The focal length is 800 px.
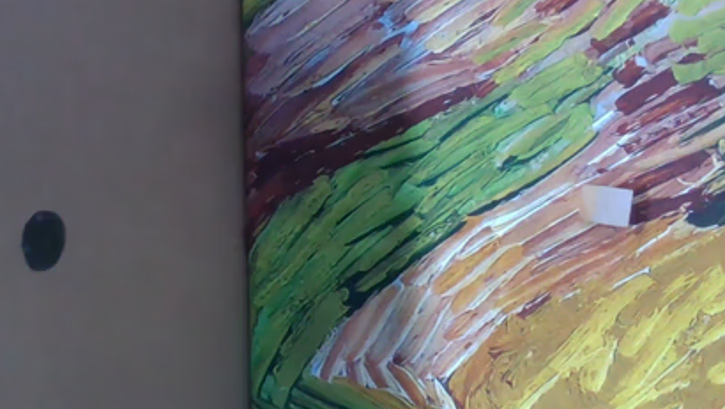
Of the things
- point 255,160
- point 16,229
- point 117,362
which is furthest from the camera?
point 255,160

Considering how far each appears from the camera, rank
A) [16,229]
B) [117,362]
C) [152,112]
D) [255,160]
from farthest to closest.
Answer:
[255,160], [152,112], [117,362], [16,229]

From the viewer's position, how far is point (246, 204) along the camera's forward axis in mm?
418

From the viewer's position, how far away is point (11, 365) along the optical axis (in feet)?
0.889

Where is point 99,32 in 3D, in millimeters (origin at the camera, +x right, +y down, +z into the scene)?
(-106, -70, 319)

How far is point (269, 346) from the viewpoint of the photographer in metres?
0.419

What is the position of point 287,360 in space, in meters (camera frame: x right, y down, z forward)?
(-0.040, 0.082, 0.420)

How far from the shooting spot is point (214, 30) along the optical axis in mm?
400

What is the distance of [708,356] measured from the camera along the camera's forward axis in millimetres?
437

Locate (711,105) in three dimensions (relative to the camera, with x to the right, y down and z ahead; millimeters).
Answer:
(186, -53, 438)

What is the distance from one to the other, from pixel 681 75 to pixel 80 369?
0.336 metres

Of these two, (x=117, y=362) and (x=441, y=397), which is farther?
(x=441, y=397)

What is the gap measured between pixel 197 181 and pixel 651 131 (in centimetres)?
24.1

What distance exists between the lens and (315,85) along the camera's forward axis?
422 millimetres

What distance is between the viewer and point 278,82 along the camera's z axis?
42.0cm

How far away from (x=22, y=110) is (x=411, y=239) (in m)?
0.215

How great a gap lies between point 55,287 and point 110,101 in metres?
0.080

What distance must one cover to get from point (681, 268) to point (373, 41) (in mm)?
203

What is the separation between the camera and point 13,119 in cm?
27.6

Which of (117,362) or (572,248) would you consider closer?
(117,362)

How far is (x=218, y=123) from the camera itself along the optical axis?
0.399 metres

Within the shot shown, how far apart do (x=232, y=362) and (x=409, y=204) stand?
0.406 feet

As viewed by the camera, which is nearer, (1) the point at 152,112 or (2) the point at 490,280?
(1) the point at 152,112
